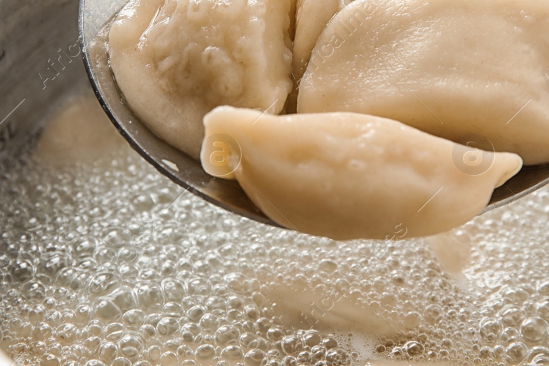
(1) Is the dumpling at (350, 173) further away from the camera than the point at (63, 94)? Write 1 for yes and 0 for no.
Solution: 0
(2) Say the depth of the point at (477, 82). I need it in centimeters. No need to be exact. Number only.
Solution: 29
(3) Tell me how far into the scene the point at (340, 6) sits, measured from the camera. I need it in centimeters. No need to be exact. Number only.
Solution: 31
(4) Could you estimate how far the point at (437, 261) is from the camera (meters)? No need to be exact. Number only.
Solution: 0.34
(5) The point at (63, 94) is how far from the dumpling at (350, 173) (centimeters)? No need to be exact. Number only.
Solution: 14
